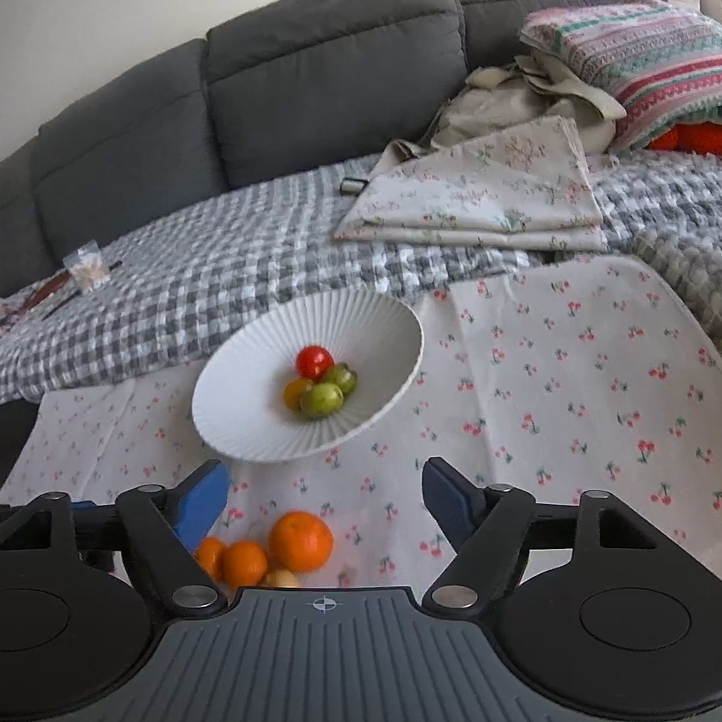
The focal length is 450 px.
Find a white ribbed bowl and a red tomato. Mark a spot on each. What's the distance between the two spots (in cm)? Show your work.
White ribbed bowl: pixel (242, 402), depth ≈ 40.3 cm
Red tomato: pixel (315, 361), depth ≈ 39.0 cm
Difference across the image ≈ 7.7 cm
Depth difference = 40.3 − 39.0 = 1.3 cm
Straight-line distance = √(difference across the image² + depth difference²) = √(7.7² + 1.3²) = 7.8 cm
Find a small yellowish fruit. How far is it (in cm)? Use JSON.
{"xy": [282, 578], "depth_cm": 25.3}
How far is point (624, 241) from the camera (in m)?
0.38
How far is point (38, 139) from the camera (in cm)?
100.8
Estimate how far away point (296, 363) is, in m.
0.40
